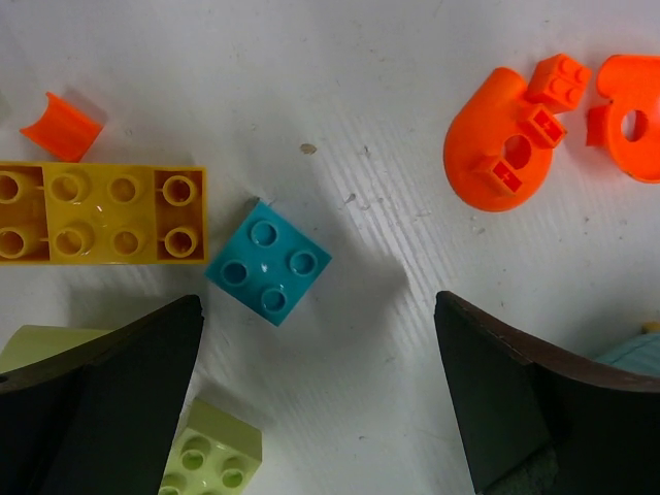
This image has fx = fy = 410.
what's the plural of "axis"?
The plural of "axis" is "axes".
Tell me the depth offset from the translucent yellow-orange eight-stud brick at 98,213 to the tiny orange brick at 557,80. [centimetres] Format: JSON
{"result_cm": 3}
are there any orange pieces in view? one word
Yes
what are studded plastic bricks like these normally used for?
They're snapped together to build toy models.
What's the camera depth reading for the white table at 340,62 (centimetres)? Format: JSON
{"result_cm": 15}
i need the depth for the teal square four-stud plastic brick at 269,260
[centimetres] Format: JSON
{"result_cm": 14}
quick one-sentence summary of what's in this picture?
Two dark gripper fingers hang over a pale surface with toy bricks and several bright orange plastic pieces scattered on it.
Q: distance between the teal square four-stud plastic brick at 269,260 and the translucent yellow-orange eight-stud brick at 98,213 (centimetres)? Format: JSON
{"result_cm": 5}
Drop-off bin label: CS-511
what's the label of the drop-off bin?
Bin CS-511
